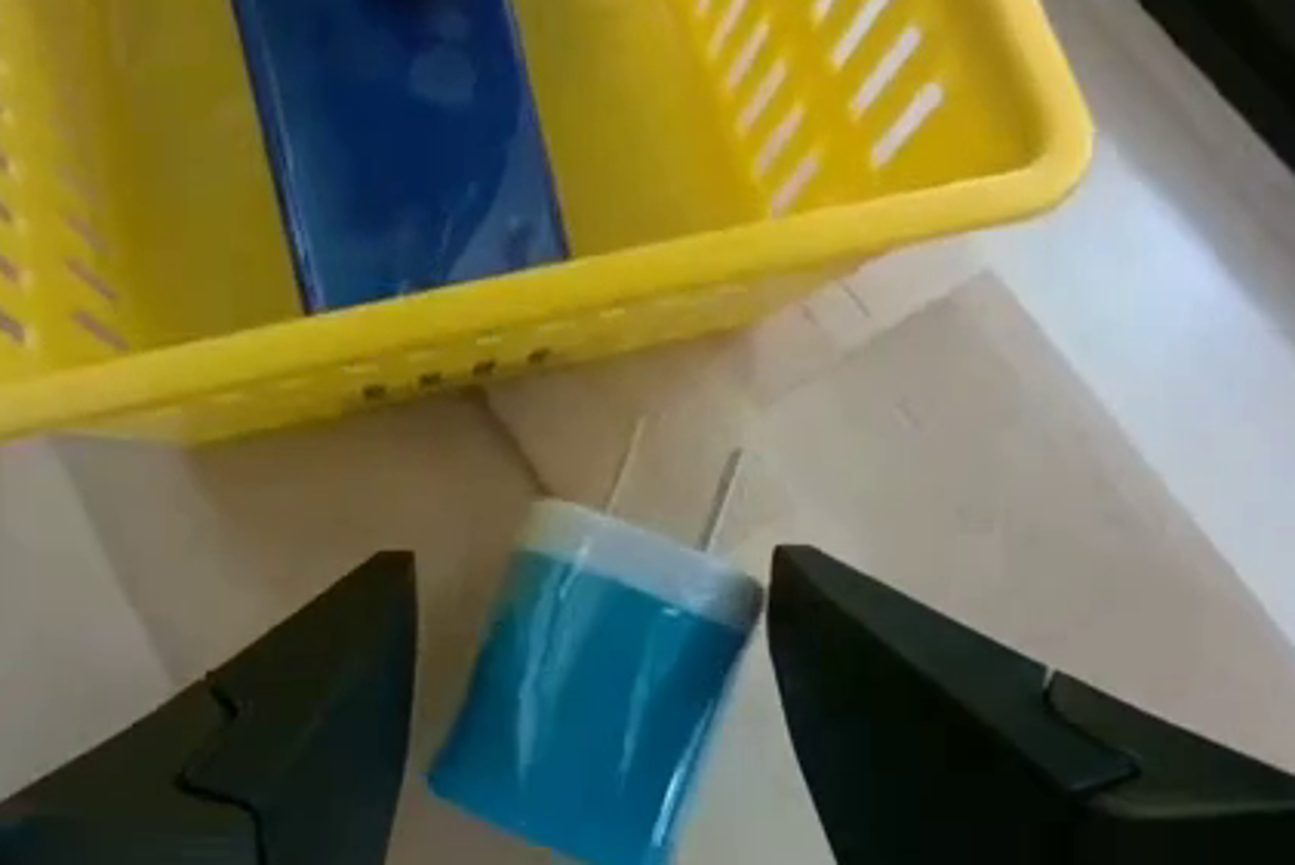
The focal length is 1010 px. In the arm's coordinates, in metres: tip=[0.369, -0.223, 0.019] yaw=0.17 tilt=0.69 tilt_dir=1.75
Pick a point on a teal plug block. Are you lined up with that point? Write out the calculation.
Teal plug block: at (604, 697)
Spot straight below the gripper: (619, 601)
Error right in the picture ≈ -0.003 m
Error up in the picture ≈ -0.011 m
Picture right, in the arm's axes = (cos(yaw), sin(yaw)) = (cos(0.17), sin(0.17)) = (0.986, 0.169)
Picture up, in the arm's axes = (-sin(yaw), cos(yaw)) = (-0.169, 0.986)
Move = error right × picture right + error up × picture up = -0.003 × (0.986, 0.169) + (-0.011) × (-0.169, 0.986) = (-0.001, -0.011) m
Goal = tip + move = (0.369, -0.223) + (-0.001, -0.011) = (0.368, -0.234) m
Length of the move = √((-0.001)² + (-0.011)²) = 0.011 m
Lined up (within 0.02 m)? 0.011 < 0.02, so yes
